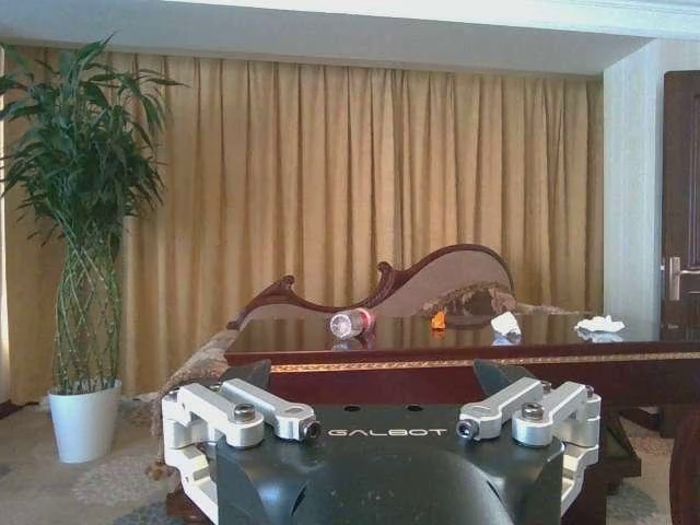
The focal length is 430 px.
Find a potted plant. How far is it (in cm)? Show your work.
Location: (83, 166)
Edge pixels: (89, 44), (89, 459)
Span in pixels = 459 - 44 = 415 px
Real span ≈ 200.4 cm
Distance = focal length × real span / span in pixels = 430 × 200.4 / 415 = 207.6 cm
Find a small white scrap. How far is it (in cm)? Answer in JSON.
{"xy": [598, 323], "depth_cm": 109.4}
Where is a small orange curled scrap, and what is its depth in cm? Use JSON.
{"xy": [439, 319], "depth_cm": 115.3}
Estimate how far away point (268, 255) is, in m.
2.957
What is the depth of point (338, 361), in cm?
90.2
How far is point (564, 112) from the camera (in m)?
3.289
